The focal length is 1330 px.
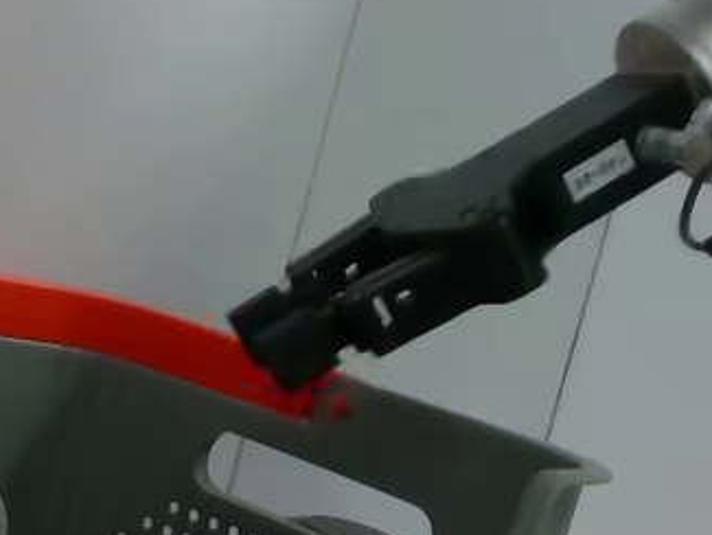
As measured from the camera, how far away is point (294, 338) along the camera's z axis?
464mm

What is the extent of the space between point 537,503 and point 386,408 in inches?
4.94

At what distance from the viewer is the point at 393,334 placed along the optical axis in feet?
1.487

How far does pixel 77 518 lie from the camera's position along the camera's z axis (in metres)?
0.543

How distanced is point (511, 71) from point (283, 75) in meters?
0.215

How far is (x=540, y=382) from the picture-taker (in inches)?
38.53

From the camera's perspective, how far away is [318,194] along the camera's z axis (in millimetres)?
706

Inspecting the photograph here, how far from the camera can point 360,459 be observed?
49.7 cm

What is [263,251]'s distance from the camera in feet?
2.235

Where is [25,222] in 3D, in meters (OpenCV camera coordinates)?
(-0.138, -0.019, 0.552)

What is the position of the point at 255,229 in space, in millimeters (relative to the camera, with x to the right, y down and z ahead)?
(-51, -19, 672)

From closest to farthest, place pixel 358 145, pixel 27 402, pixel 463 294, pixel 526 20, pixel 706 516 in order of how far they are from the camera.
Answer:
1. pixel 463 294
2. pixel 27 402
3. pixel 358 145
4. pixel 526 20
5. pixel 706 516

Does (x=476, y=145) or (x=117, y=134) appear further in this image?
(x=476, y=145)

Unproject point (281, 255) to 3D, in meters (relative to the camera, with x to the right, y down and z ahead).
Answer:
(-0.039, -0.006, 0.693)

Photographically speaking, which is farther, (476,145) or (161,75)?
(476,145)

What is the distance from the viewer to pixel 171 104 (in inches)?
23.74

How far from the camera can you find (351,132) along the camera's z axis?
2.346ft

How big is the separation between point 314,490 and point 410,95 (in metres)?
0.234

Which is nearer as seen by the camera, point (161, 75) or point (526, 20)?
point (161, 75)

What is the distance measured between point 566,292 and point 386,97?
0.303 m

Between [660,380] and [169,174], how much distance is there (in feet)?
1.607

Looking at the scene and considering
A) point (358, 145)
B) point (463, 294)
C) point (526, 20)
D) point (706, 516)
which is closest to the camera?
point (463, 294)

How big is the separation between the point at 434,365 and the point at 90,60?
1.202 feet
